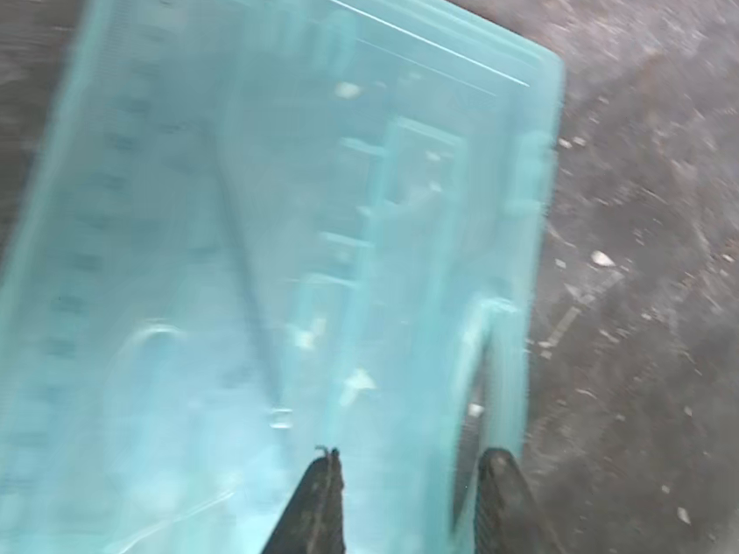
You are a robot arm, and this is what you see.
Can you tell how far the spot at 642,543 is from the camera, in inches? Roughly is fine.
10
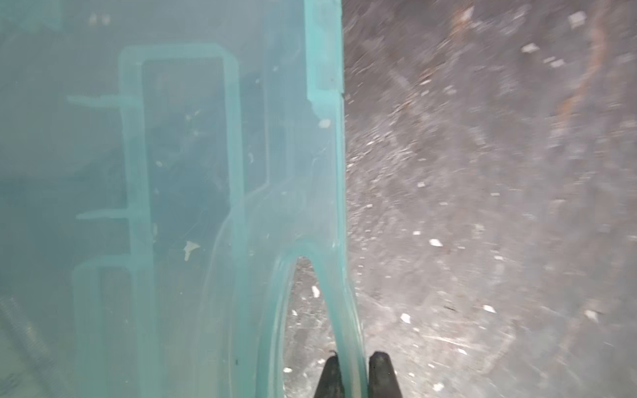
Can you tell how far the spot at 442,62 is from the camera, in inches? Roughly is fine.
9
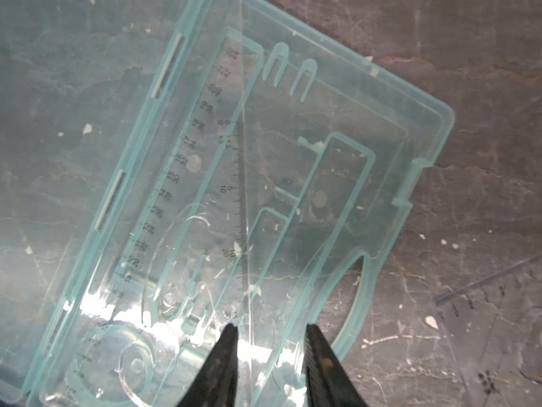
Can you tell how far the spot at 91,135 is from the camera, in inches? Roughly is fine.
5
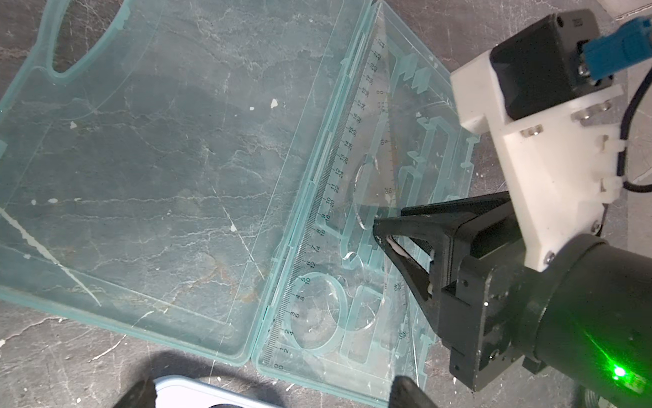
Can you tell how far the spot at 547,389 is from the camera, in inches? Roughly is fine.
16
